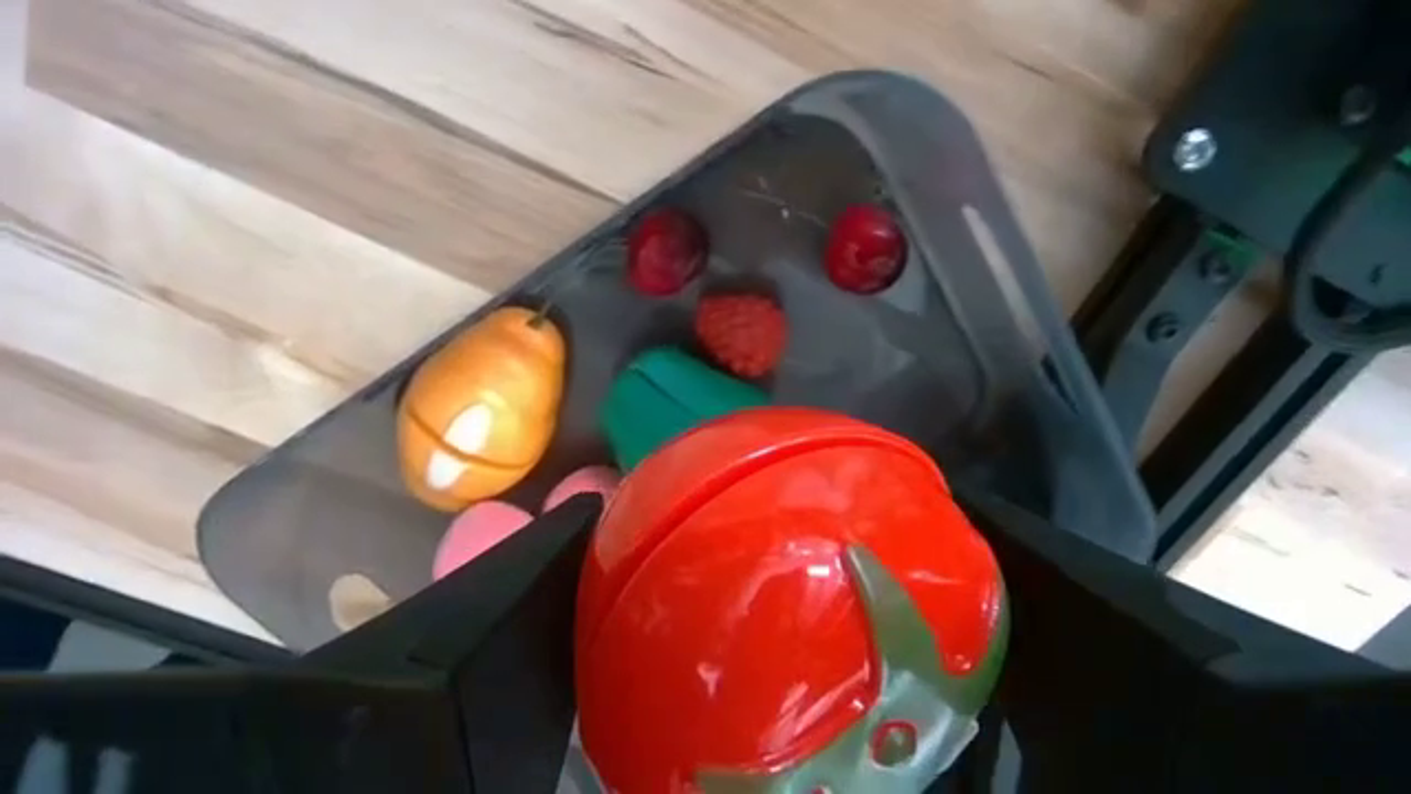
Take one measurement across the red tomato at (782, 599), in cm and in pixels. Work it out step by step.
Real span ~ 4.8 cm
Edge pixels: (578, 599), (1006, 599)
Span in the image = 1006 - 578 = 428 px
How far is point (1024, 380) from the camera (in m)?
0.227
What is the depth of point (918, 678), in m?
0.074
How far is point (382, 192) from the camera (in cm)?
21.1
